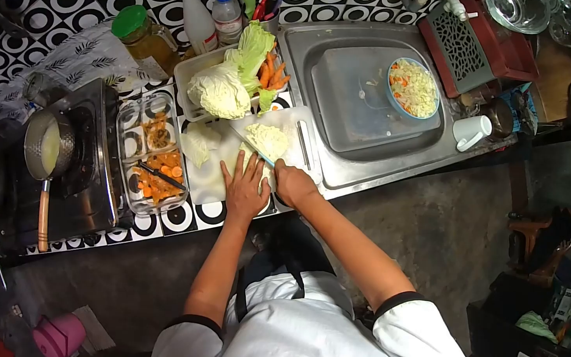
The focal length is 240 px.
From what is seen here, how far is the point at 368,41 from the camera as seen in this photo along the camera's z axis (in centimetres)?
62.6

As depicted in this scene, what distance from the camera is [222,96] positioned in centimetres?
40.4

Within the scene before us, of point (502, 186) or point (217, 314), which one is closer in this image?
point (217, 314)

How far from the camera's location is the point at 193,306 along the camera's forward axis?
321 millimetres

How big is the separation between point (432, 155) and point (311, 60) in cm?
46.8

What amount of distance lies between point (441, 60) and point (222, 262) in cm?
87.3

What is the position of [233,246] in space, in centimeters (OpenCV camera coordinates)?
(-10.7, 14.0, 47.7)

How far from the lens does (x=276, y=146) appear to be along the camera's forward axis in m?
0.58

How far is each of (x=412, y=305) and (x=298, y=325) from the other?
0.17 metres

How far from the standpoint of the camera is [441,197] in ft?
5.06

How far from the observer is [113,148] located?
0.50m

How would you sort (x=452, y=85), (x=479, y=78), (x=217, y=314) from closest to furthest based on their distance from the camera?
(x=217, y=314), (x=479, y=78), (x=452, y=85)

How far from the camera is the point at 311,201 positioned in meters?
0.47

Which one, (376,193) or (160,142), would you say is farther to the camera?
(376,193)

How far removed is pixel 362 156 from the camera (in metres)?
0.69

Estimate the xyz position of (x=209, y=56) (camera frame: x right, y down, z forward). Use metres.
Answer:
(-0.184, -0.297, 0.514)

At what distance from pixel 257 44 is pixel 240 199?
34.4 cm

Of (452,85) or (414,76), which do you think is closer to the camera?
(414,76)

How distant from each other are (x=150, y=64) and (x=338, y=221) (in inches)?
21.21

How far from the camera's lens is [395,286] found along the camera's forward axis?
290 millimetres

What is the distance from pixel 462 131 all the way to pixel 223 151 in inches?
29.94

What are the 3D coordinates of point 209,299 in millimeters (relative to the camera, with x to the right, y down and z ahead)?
(-122, 196, 339)

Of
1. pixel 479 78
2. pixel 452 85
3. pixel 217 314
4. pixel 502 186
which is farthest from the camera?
pixel 502 186
